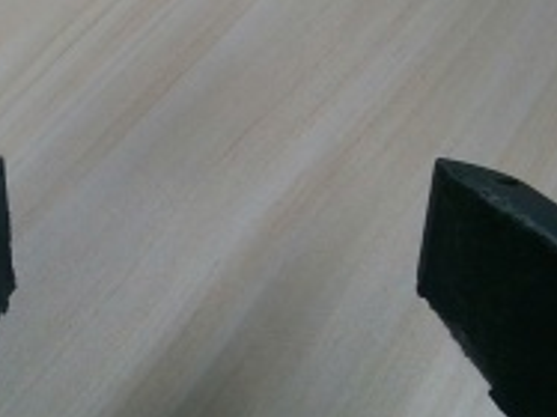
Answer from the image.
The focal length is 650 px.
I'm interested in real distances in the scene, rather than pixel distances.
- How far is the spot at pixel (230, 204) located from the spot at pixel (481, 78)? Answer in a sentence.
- The Euclidean distance from the spot at pixel (230, 204) to the spot at pixel (481, 78) measures 0.084 m.
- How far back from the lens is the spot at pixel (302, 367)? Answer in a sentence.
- Along the camera's viewing axis, the spot at pixel (302, 367) is 0.152 m out.
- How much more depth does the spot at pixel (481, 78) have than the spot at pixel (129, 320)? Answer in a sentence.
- The extra depth of the spot at pixel (481, 78) over the spot at pixel (129, 320) is 0.048 m.
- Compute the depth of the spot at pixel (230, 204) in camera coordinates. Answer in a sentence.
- The spot at pixel (230, 204) sits 0.166 m from the camera.
